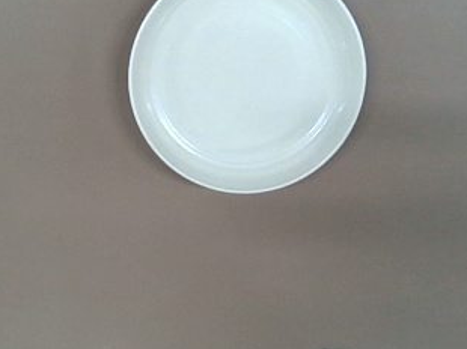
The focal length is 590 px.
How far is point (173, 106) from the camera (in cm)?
50.6
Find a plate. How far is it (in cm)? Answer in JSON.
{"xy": [246, 69], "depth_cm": 50.1}
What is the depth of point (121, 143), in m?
0.52
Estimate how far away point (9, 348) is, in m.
0.58
